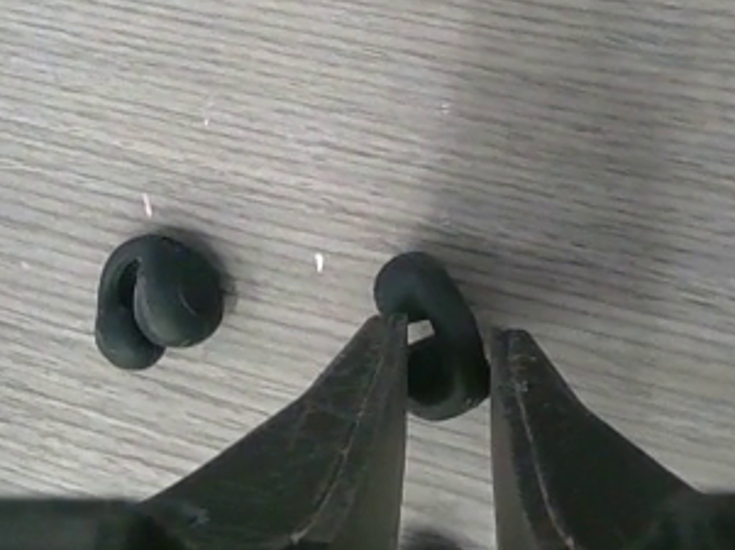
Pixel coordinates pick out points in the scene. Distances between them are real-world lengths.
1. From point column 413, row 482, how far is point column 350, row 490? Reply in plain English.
Approximately 9.3 cm.
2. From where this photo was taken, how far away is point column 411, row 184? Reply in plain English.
Looks like 15.7 cm.
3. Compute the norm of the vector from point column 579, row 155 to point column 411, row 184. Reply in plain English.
My estimate is 2.8 cm.
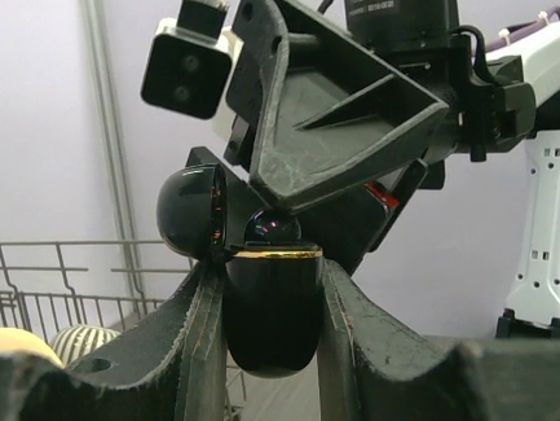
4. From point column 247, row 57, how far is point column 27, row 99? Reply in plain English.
Approximately 75.6 cm.
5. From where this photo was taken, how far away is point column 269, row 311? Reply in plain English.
Looks like 11.6 cm.
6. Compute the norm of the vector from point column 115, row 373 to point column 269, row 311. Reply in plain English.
My estimate is 5.1 cm.
